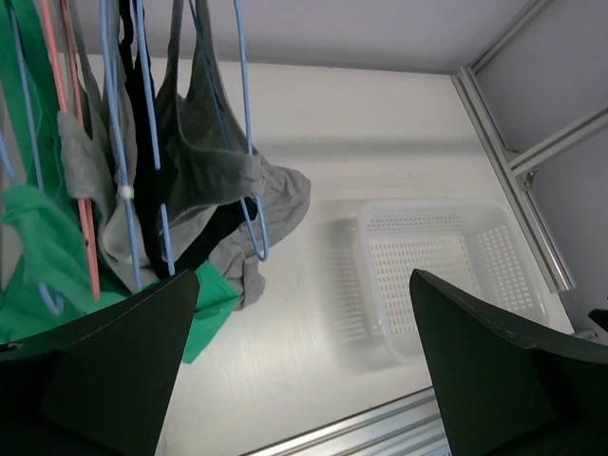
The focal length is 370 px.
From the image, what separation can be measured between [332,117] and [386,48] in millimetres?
241

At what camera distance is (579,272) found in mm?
826

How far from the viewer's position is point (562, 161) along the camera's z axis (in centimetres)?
82.4

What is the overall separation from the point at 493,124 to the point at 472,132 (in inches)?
2.07

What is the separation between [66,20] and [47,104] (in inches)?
3.07

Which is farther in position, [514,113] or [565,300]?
[514,113]

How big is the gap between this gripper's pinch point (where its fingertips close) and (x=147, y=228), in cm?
28.3

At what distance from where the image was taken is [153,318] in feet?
0.354

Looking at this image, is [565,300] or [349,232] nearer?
[349,232]

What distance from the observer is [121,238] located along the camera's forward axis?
383 millimetres

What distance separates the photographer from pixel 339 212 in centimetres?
72.0

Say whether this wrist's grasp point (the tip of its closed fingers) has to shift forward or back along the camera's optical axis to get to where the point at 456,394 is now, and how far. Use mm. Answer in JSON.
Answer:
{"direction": "back", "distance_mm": 45}

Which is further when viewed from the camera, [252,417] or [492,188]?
[492,188]

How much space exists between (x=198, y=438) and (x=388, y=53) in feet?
2.910

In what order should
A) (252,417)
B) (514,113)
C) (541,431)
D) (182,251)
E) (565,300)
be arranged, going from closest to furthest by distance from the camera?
(541,431), (182,251), (252,417), (565,300), (514,113)

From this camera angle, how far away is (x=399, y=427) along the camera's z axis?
0.609 m

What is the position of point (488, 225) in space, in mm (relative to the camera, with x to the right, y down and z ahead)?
(368, -17, 748)

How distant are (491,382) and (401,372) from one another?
2.005ft

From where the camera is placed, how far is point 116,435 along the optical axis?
0.087m

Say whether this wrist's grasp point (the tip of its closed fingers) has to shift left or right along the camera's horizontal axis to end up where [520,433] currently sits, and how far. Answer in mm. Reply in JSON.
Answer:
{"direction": "right", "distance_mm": 44}

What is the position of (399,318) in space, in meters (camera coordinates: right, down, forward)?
(0.169, 0.154, 0.677)

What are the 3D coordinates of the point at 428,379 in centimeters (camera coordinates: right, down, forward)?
(21.8, 25.9, 65.8)

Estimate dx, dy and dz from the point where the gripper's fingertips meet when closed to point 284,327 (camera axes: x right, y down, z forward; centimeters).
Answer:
(-3.4, 13.4, 45.5)

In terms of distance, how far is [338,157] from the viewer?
767mm

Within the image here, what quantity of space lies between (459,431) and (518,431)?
1.25 inches

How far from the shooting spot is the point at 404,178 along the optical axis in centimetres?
80.6

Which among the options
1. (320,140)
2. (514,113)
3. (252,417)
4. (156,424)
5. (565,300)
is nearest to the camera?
(156,424)
